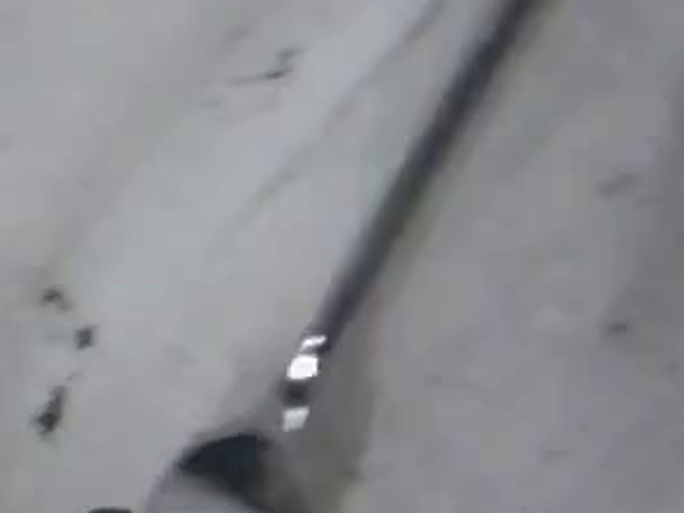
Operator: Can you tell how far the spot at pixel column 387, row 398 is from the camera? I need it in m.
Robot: I'd say 0.182 m.
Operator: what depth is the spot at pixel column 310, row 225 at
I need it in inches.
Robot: Roughly 7.1 in.
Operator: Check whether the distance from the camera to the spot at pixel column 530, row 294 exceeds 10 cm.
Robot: Yes
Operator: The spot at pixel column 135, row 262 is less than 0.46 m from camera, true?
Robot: Yes
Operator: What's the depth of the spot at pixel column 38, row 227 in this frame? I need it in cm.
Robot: It's 19.1 cm away.
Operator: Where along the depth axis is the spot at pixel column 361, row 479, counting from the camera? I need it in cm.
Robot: Roughly 18.5 cm.
